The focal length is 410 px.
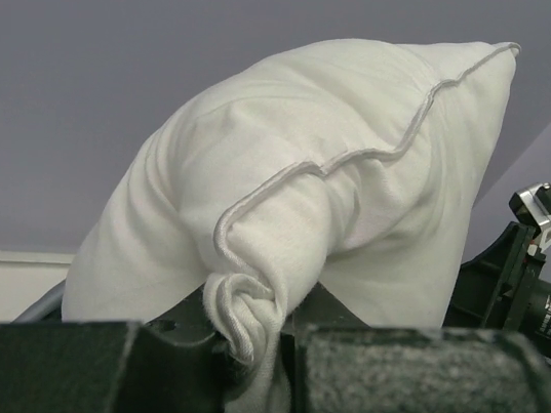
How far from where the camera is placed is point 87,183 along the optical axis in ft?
2.04

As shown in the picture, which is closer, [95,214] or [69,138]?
[69,138]

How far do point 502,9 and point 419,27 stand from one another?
0.455 ft

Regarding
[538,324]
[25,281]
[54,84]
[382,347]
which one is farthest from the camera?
[25,281]

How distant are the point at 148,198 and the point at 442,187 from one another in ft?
0.39

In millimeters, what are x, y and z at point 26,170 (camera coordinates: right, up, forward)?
(-356, 51, 582)

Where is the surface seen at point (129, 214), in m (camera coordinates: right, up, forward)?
(-0.054, -0.003, 0.151)

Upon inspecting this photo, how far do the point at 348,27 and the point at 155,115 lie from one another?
0.29 meters

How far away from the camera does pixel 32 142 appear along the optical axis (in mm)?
554

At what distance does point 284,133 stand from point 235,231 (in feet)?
0.13

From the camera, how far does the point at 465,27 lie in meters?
0.59

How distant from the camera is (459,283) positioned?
32.0cm

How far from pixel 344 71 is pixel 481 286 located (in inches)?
9.37

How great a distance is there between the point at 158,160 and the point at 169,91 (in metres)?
0.44

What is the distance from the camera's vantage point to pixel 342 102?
0.14 meters

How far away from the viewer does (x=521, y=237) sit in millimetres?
307

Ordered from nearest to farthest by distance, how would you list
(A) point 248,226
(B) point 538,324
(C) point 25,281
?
(A) point 248,226 → (B) point 538,324 → (C) point 25,281

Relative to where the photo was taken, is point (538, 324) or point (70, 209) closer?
point (538, 324)

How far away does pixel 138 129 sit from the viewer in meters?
0.58

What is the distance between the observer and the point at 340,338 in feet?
0.11

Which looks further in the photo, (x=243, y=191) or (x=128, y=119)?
(x=128, y=119)

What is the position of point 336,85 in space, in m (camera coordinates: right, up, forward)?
(0.022, 0.044, 0.147)

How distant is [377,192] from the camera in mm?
133
